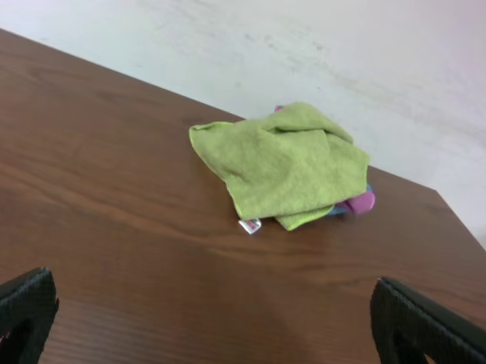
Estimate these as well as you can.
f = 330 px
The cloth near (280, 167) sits 15.2 inches from the camera.
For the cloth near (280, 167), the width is 7.8 inches.
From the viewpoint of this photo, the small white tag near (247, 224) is 15.4 inches away.
